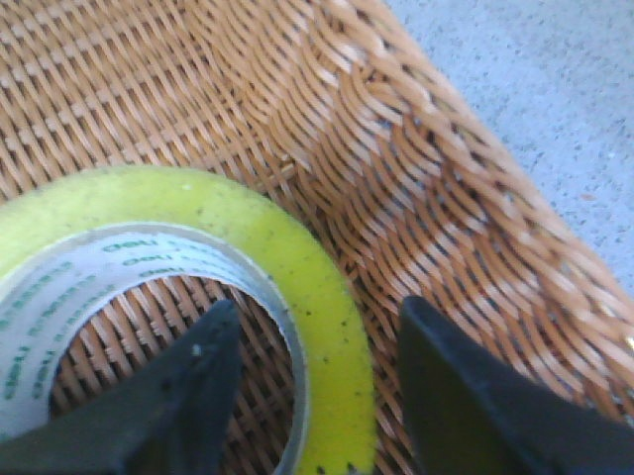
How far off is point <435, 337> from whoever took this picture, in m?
0.094
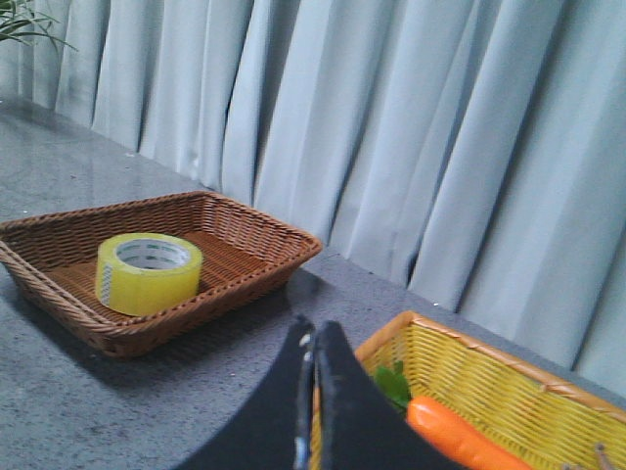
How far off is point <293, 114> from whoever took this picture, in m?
0.798
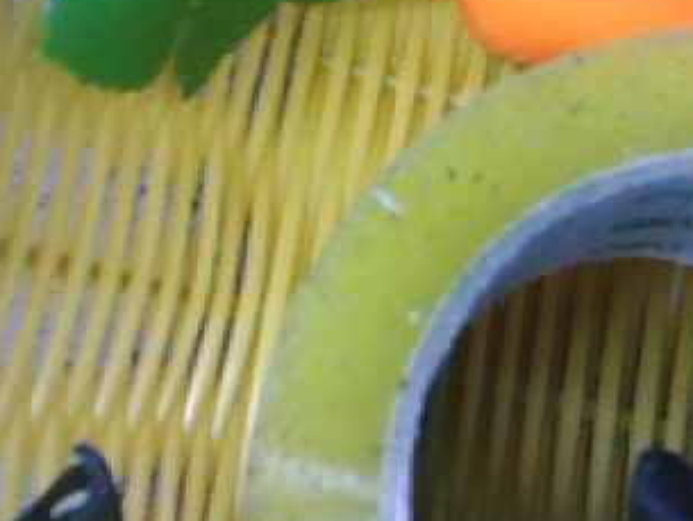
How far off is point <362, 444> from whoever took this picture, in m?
0.111
